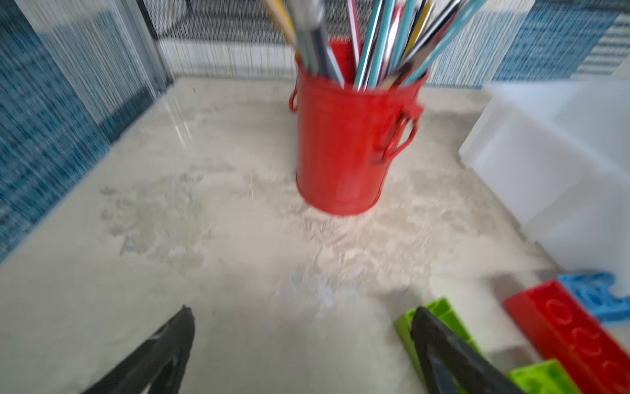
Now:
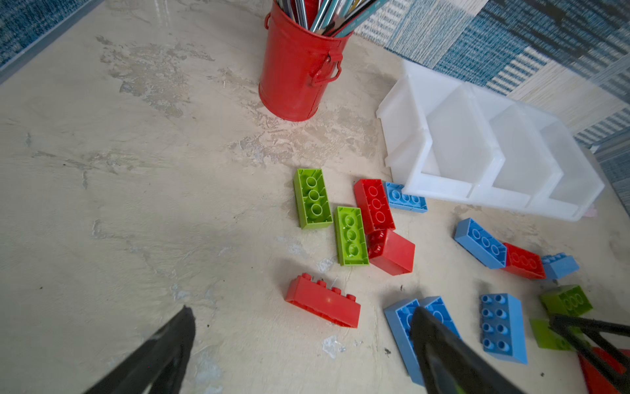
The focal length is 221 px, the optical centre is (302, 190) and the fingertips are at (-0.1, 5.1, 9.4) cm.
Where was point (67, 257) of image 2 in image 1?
out of view
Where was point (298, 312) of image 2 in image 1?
out of view
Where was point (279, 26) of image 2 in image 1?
[313, 101]
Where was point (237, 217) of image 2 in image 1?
out of view
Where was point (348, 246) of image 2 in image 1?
out of view
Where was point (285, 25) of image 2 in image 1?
[323, 96]
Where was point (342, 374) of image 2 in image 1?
out of view
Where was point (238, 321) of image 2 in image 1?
out of view
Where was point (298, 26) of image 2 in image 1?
[343, 91]
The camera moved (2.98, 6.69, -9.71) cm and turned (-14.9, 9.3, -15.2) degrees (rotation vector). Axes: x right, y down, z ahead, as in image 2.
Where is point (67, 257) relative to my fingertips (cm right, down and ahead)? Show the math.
Match in image 1: out of view, so can't triangulate
Depth by eye ≈ 18.0 cm
Right of the camera ≈ -19.2 cm
Down from the camera ≈ 5.2 cm
From the fingertips = (right, down, depth) - fingertips = (-19.2, 5.2, 18.0) - (-0.1, 5.1, 9.4) = (-19.1, 0.1, 8.6) cm
Between the fingers? no
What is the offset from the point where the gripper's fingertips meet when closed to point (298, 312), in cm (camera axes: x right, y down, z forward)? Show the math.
Match in image 1: out of view, so can't triangulate
Depth by eye ≈ 21.5 cm
Right of the camera ≈ -0.4 cm
Down from the camera ≈ 11.1 cm
From the fingertips = (right, down, depth) - fingertips = (-0.4, 11.1, 21.5) - (-0.1, 5.1, 9.4) = (-0.3, 6.0, 12.1) cm
Between the fingers? no
